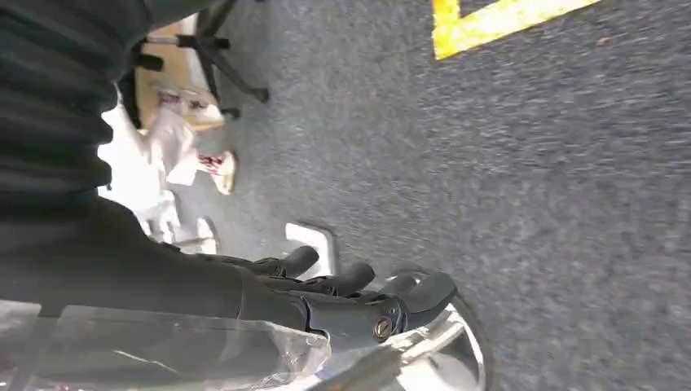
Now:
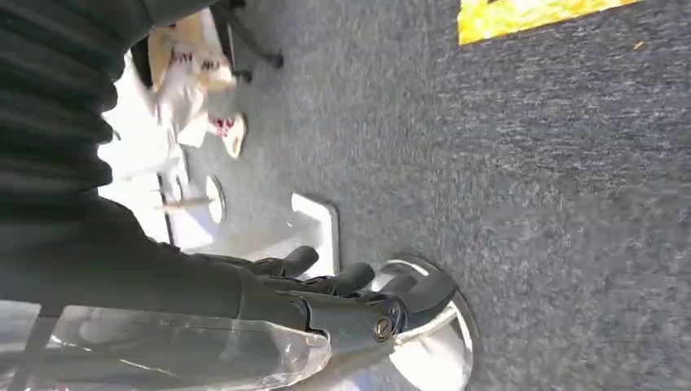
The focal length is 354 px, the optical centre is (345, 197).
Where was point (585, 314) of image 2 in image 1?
[591, 307]
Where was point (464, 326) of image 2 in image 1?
[472, 339]
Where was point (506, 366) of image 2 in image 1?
[519, 373]
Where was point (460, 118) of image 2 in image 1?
[445, 128]
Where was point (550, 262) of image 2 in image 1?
[549, 259]
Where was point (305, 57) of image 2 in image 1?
[290, 89]
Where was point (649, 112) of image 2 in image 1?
[622, 100]
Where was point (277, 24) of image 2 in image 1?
[261, 60]
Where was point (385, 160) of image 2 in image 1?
[376, 179]
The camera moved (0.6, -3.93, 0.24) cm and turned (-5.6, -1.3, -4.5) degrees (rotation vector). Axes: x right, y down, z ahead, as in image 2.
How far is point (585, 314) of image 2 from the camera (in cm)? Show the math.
Same point in image 1: (591, 307)
Lens distortion: small
Without the rotation = (591, 307) rotated by (5.6, 1.3, 4.5) degrees = (588, 290)
Shift in y = 290 - 314 = -24 px
Pixels from centre = 290 - 197 = 93 px
Depth = (focal length * move down - pixels from centre * move ahead) / shift = (354 * (-3.93) - 93 * 0.24) / (-24) = (-1391.22 - 22.32) / (-24) = -1413.54 / (-24) = 58.9 cm
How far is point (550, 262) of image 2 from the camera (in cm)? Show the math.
Same point in image 1: (549, 259)
Lens distortion: small
Without the rotation = (549, 259) rotated by (5.6, 1.3, 4.5) degrees = (553, 240)
Shift in y = 240 - 262 = -22 px
Pixels from centre = 240 - 197 = 43 px
Depth = (focal length * move down - pixels from centre * move ahead) / shift = (354 * (-3.93) - 43 * 0.24) / (-22) = (-1391.22 - 10.32) / (-22) = -1401.54 / (-22) = 63.7 cm
